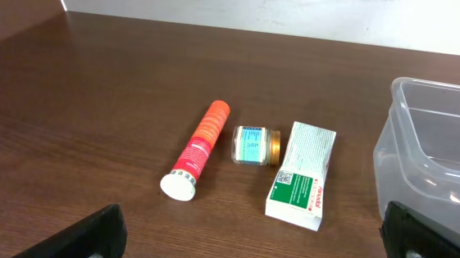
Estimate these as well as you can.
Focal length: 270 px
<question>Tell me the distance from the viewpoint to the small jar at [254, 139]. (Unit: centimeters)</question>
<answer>Roughly 28.4 centimeters.</answer>
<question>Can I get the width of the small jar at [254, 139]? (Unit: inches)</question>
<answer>Roughly 2.0 inches.</answer>
